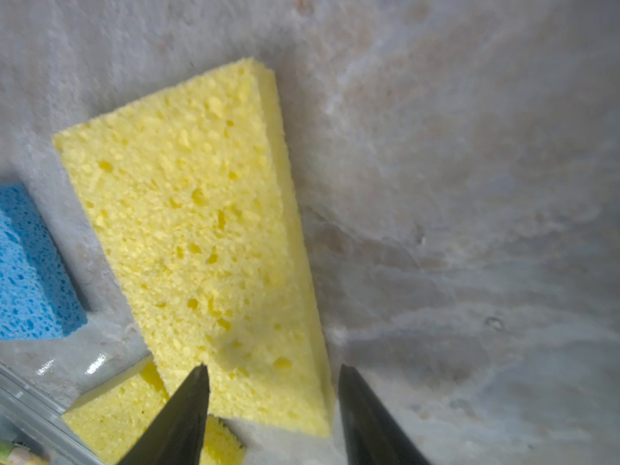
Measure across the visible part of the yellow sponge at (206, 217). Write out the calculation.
True size ≈ 12.1 cm
Edge pixels: (157, 92), (292, 431)
Apparent size = √((292 − 157)² + (431 − 92)²) = 365 px
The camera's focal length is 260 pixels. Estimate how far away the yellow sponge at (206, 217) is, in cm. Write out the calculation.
Depth = focal length × true size ÷ apparent size = 260 × 12.1 ÷ 365 = 8.6 cm
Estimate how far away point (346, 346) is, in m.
0.10
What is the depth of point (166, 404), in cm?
7.4
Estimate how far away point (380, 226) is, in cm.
7.9
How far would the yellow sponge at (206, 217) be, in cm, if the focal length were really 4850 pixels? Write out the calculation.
Depth = focal length × true size ÷ apparent size = 4850 × 12.1 ÷ 365 = 160.8 cm
